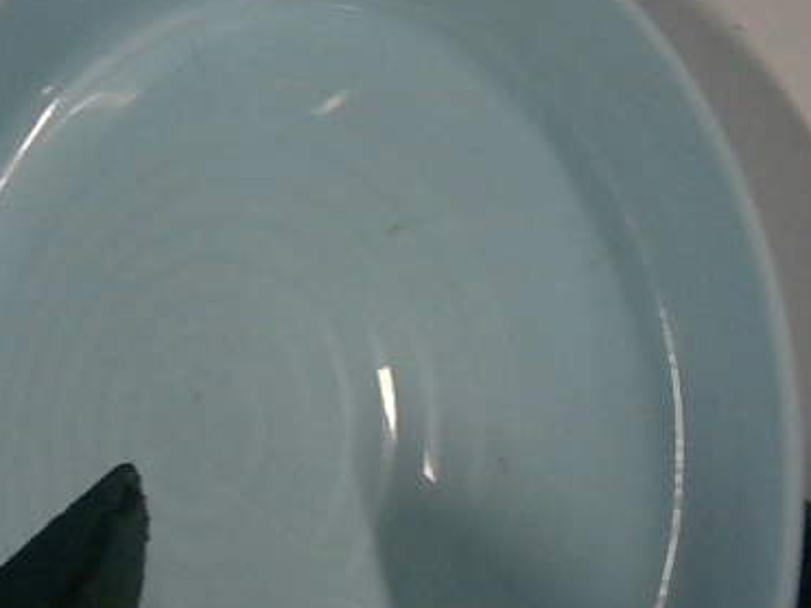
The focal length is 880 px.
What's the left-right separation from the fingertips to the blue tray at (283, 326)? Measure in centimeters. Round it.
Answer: Left by 2 centimeters.
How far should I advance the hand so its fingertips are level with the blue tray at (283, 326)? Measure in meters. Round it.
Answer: 0.04 meters.
